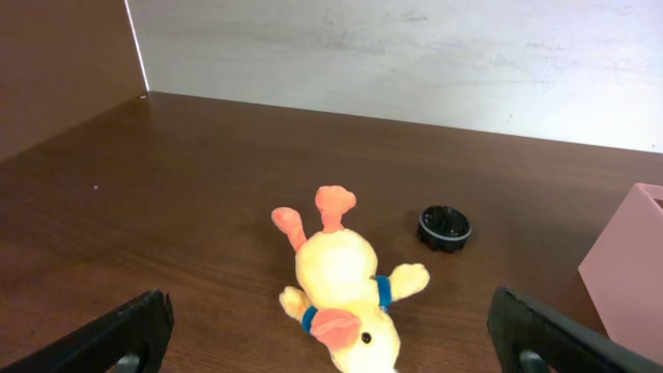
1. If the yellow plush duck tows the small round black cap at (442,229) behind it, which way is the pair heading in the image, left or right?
left
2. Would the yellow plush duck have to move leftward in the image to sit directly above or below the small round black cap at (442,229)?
no
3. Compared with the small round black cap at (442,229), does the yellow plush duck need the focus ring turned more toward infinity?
no
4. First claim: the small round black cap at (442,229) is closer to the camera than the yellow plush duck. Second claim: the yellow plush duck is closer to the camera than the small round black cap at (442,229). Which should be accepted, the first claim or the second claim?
the second claim
